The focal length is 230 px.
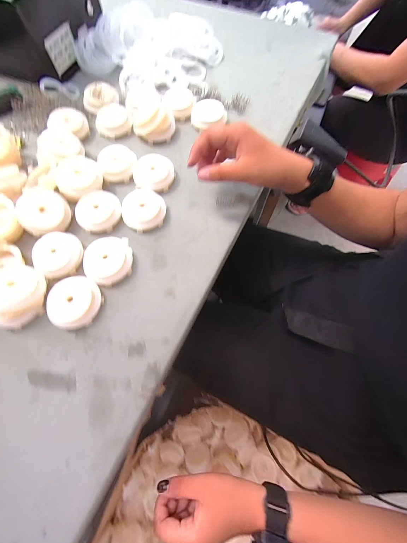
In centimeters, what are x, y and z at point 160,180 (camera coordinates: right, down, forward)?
(-6.2, -13.2, 33.5)

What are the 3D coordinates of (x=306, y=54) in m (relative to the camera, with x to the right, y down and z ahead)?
(0.207, -0.436, 0.459)

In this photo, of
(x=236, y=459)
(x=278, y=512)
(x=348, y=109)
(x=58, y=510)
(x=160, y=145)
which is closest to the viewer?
(x=58, y=510)

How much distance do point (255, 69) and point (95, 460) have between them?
2.061ft

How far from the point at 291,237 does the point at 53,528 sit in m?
0.513

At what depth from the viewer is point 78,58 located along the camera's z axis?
429 mm

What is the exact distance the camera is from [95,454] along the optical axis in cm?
22.9

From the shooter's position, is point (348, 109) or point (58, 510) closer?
point (58, 510)

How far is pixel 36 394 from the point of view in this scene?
0.247 metres

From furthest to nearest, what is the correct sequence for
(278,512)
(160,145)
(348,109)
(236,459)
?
1. (348,109)
2. (236,459)
3. (160,145)
4. (278,512)

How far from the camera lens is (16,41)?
1.263 ft

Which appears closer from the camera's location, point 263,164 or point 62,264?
point 263,164

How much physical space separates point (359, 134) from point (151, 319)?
963 millimetres

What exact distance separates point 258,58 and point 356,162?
2.174ft

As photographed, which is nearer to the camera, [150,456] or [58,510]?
[58,510]

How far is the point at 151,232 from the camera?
0.317 meters

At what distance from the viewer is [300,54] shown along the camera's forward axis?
1.498 ft

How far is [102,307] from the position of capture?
280 mm

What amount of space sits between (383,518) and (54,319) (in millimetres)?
414

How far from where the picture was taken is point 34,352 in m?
0.260

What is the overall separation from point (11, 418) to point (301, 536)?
0.316 meters

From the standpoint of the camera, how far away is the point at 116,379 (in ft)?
0.828

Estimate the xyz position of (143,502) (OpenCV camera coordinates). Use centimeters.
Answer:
(-14.2, 54.6, 56.3)
